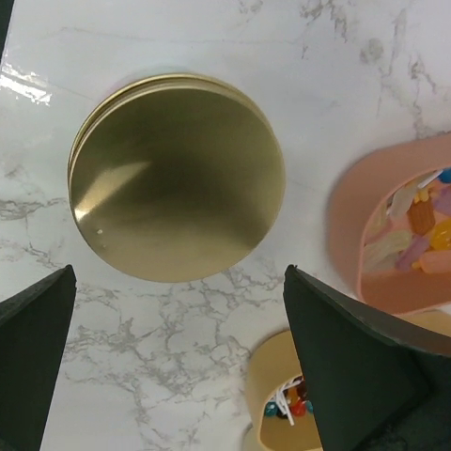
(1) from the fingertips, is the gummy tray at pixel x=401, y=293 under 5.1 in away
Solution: nope
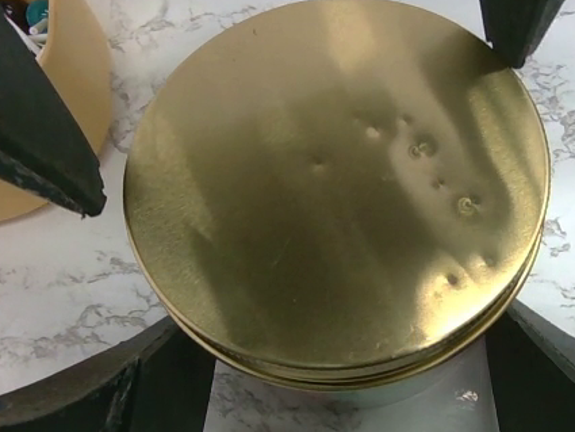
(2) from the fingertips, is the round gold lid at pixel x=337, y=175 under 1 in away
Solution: nope
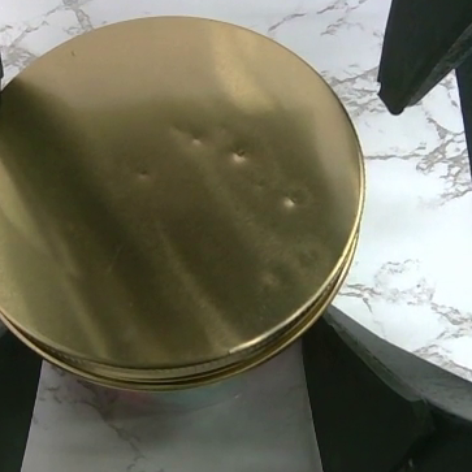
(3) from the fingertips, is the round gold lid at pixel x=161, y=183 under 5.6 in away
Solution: yep
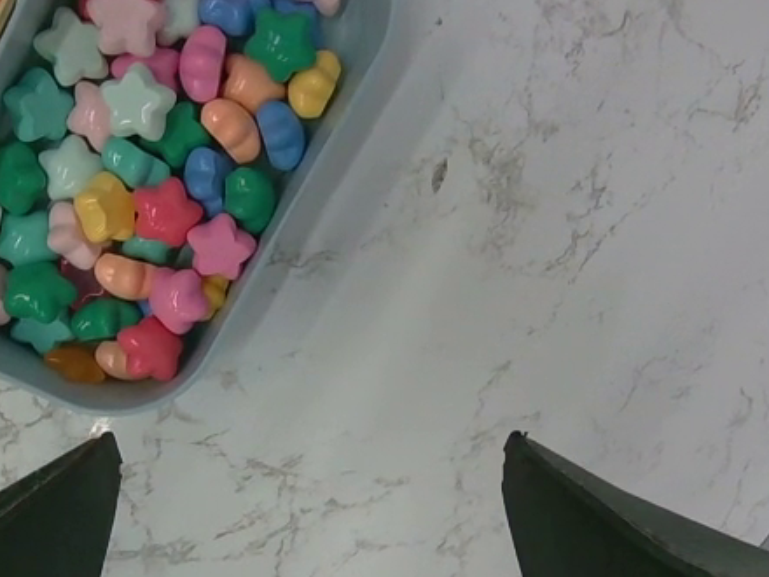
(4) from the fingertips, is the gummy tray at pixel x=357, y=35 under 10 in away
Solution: yep
